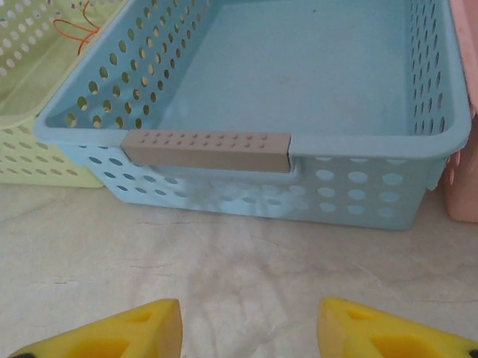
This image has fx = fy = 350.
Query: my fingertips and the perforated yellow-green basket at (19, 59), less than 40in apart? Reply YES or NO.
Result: YES
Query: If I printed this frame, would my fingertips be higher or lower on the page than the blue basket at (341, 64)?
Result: The fingertips are lower in the frame.
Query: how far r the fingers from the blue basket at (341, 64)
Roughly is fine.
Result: The blue basket at (341, 64) is 25cm away.
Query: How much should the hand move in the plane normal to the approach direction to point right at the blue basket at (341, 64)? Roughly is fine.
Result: The gripper should go 8cm to the right and 4cm up.
